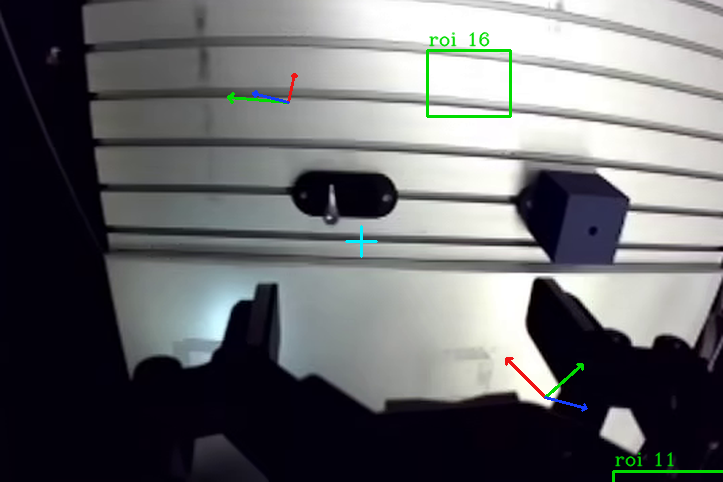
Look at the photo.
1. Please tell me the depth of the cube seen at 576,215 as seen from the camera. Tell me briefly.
453mm from the camera.
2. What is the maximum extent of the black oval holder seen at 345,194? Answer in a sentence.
I'd guess 106mm.
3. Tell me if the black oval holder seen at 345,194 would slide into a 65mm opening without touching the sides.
yes
